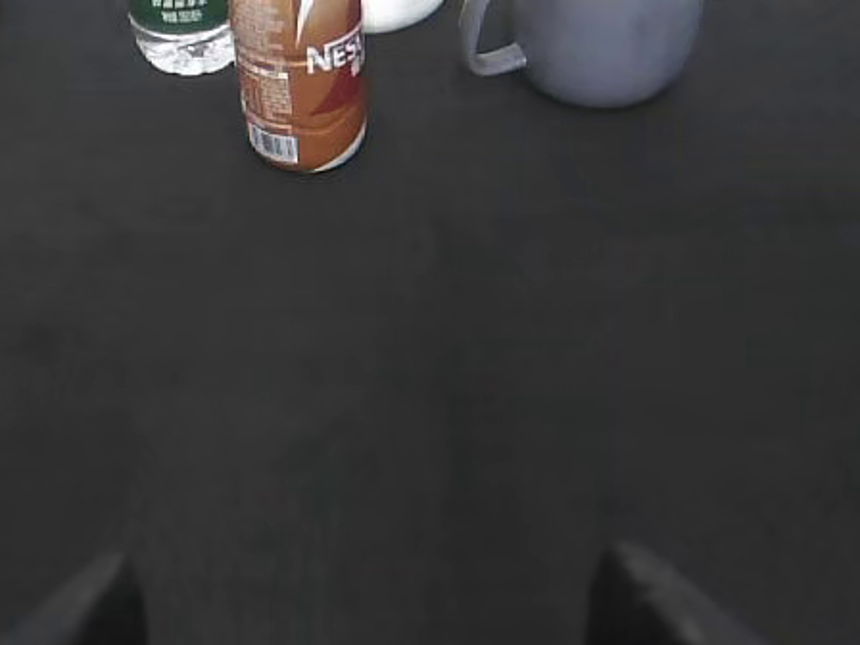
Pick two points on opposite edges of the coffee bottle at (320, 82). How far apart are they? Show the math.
Actual span ≈ 4.6 cm
Edge pixels: (241, 88), (365, 80)
Apparent span = √((365 − 241)² + (88 − 80)²) = 124 px
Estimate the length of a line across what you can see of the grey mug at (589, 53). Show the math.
Actual span ≈ 9.2 cm
Edge pixels: (463, 53), (690, 53)
Apparent span = 690 − 463 = 227 px
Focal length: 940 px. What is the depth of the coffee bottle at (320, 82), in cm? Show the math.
Distance from the camera = focal length × actual span ÷ apparent span = 940 × 4.6 ÷ 124 = 34.9 cm
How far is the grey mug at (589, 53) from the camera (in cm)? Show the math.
Distance from the camera = focal length × actual span ÷ apparent span = 940 × 9.2 ÷ 227 = 38.1 cm
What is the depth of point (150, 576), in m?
0.270
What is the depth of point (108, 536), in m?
0.279
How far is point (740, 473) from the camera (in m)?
0.284
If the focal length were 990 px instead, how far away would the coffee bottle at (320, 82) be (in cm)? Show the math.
Distance from the camera = focal length × actual span ÷ apparent span = 990 × 4.6 ÷ 124 = 36.7 cm
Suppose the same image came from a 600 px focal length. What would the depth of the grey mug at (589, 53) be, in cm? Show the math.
Distance from the camera = focal length × actual span ÷ apparent span = 600 × 9.2 ÷ 227 = 24.3 cm
